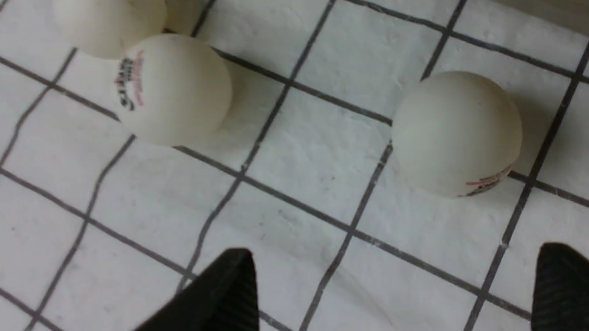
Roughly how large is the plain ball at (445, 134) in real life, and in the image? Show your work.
Real size ~ 3.8 cm
Edges: (392, 134), (521, 134)
Size in the image = 521 - 392 = 129 px
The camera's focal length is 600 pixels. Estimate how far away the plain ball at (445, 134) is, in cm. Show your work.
Distance = focal length * real size / size in the image = 600 * 3.8 / 129 = 17.7 cm
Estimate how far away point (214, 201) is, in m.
0.220
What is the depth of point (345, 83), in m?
0.223
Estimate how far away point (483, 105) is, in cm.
17.7
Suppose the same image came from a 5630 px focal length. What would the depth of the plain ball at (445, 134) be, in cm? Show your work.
Distance = focal length * real size / size in the image = 5630 * 3.8 / 129 = 165.8 cm
